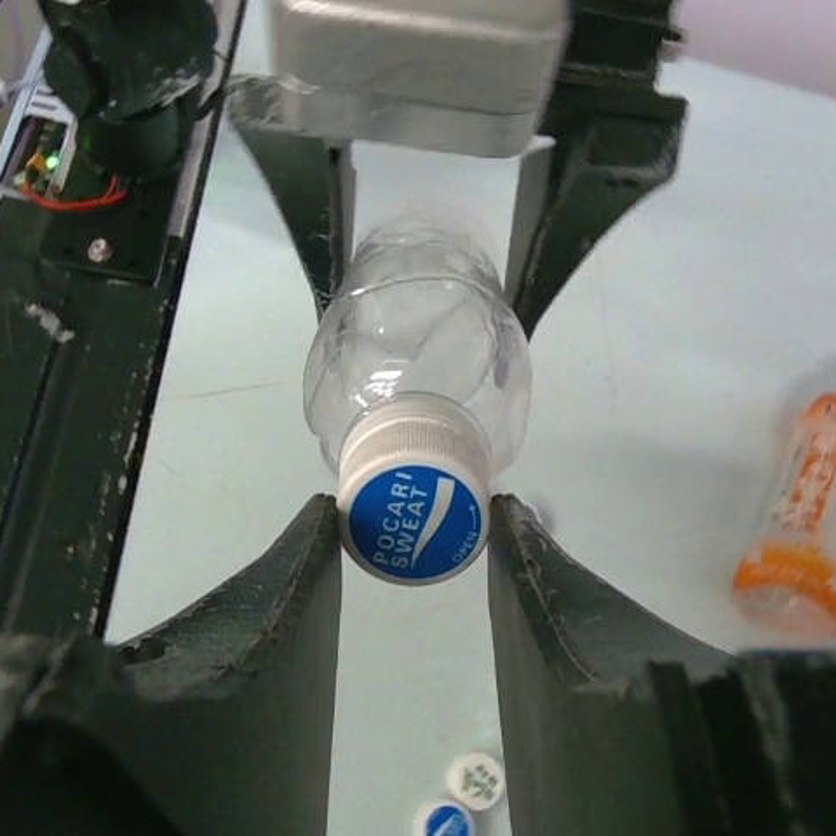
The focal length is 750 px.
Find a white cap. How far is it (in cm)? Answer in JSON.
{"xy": [415, 451], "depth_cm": 13.1}
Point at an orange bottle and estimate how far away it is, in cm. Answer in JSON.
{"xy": [800, 565], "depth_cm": 45.9}
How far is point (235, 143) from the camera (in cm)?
54.8
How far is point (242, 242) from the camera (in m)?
0.517
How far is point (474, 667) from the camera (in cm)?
6.8
